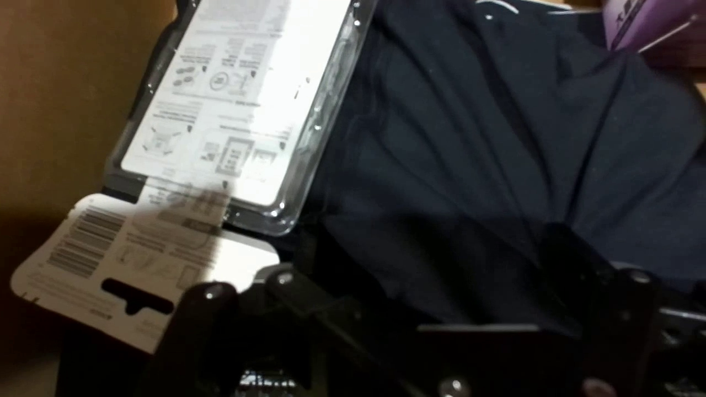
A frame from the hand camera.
Input: I need to know: is pixel x=619, y=149 nearer the camera than pixel x=99, y=64 is?
Output: yes
Input: For this image, is pixel x=602, y=68 less than 40 centimetres away from the camera?
Output: yes
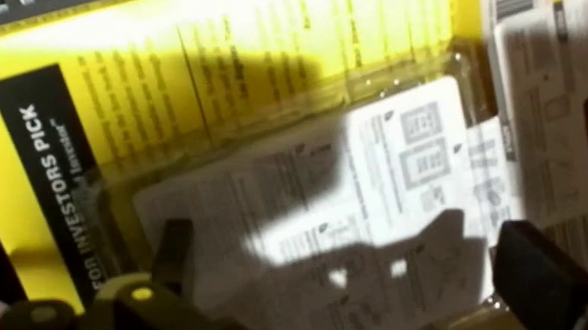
Input: I need to know: is pixel x=479, y=280 nearer the camera than pixel x=44, y=52 is?
Output: no
Input: For this image, is pixel x=305, y=180 less than 40 centimetres away from the camera?
Output: yes
